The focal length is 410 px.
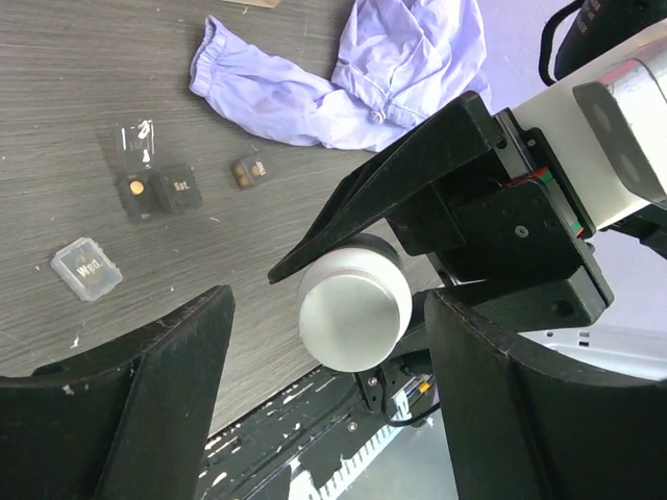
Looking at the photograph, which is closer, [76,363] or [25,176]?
[76,363]

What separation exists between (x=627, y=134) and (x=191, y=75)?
1.206ft

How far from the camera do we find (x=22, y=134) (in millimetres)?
285

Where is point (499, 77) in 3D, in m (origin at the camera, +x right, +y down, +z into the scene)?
(0.269, -0.283, 0.658)

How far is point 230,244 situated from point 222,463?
191 millimetres

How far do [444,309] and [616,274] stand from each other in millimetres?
634

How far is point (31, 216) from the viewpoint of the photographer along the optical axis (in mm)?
280

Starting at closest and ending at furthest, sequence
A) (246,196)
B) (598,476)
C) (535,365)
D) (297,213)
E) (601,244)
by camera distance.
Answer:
(598,476) → (535,365) → (246,196) → (297,213) → (601,244)

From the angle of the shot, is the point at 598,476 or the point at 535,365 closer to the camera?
the point at 598,476

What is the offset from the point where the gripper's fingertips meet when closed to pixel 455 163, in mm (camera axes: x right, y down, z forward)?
(49, -51, 6)

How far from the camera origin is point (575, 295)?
151 mm

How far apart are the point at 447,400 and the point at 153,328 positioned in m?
0.086

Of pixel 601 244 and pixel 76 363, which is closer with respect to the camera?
pixel 76 363

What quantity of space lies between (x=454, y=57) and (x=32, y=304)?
0.565 metres

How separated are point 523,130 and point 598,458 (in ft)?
0.437

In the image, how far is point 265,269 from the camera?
409mm

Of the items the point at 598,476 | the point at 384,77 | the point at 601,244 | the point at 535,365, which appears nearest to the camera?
the point at 598,476

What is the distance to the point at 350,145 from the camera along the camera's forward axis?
0.519 m

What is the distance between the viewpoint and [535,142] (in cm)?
15.6

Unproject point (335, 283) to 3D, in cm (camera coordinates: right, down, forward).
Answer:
(0.0, 1.2, 15.2)

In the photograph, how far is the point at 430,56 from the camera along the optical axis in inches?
21.31

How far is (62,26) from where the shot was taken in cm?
31.6

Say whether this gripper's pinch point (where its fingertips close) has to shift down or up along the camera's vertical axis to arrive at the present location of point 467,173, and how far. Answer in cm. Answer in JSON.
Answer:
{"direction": "up", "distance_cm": 5.2}

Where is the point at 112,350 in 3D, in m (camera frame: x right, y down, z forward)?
(-0.048, 0.021, 0.087)

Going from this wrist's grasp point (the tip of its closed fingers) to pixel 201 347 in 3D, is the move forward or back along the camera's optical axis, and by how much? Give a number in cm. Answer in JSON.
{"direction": "back", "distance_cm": 3.4}

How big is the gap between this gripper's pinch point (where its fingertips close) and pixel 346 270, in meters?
0.015

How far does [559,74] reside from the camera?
19.7 cm
